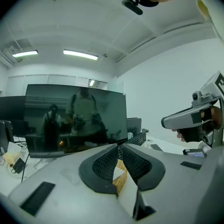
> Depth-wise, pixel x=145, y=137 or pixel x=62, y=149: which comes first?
pixel x=62, y=149
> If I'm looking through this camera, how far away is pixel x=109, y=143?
0.391m
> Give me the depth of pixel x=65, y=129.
0.284m
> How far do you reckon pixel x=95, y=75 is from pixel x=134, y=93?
1.929m
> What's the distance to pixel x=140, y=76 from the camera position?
1.687m
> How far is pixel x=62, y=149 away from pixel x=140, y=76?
2.173m
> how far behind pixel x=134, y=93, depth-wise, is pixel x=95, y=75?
0.788m
